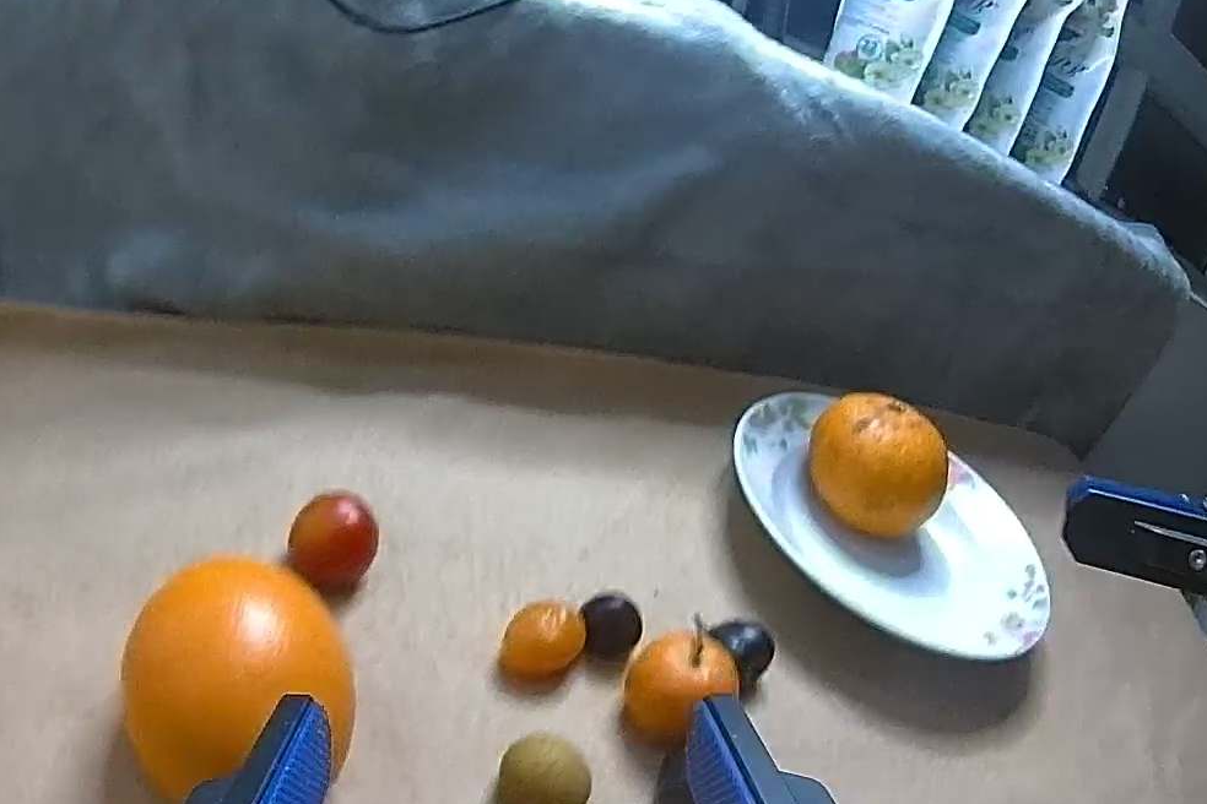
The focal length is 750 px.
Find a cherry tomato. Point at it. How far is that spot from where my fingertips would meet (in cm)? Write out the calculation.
Where the fingertips would meet: at (510, 709), depth ≈ 13.1 cm
Cherry tomato: at (331, 537), depth ≈ 24.3 cm
Forward = object depth - fingertip depth = 24.3 - 13.1 = 11.2 cm
Right of the fingertips ≈ -5.9 cm
Down from the fingertips ≈ -2.7 cm
Straight-line distance = sqrt(forward^2 + right^2 + down^2) = sqrt(11.2^2 + (-5.9)^2 + (-2.7)^2) = 12.9 cm
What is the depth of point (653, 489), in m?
0.333
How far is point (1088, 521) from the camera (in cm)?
14.9
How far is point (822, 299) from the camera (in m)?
0.368
